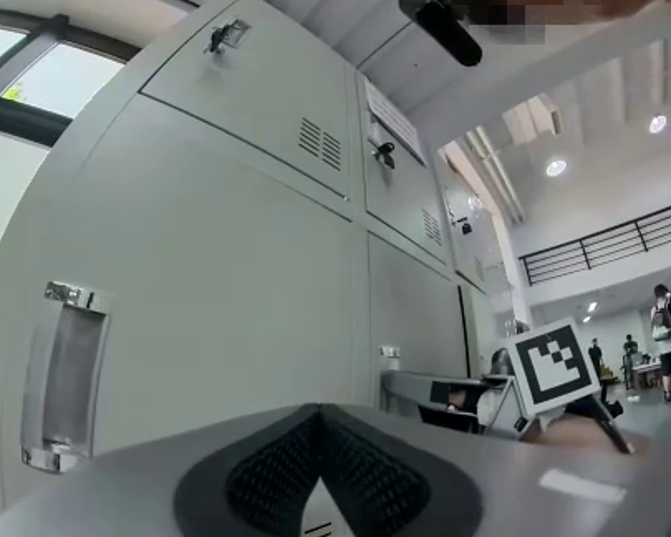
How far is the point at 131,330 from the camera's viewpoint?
12.3 cm

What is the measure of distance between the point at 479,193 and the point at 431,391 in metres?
6.49

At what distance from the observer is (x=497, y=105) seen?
131.1 centimetres

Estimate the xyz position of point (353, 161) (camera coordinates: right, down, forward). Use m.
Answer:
(0.027, -0.159, 0.358)

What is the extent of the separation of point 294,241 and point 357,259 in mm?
87

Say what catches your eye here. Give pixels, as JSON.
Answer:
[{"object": "handle", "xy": [68, 378]}]

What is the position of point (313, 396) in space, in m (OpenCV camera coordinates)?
(-0.018, 0.109, 0.196)

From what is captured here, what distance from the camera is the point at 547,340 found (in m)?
0.16

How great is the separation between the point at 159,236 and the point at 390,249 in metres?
0.28

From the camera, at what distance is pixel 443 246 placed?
1.648 feet

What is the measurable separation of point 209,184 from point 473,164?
234.42 inches

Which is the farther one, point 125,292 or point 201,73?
point 201,73

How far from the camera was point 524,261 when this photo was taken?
5.77 m

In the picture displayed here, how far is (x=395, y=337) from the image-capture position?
29.7 centimetres

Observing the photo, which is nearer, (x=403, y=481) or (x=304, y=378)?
(x=403, y=481)

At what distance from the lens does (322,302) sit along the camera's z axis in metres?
0.24

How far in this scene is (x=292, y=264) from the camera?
22.5 centimetres

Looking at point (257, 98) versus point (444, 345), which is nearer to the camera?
point (257, 98)
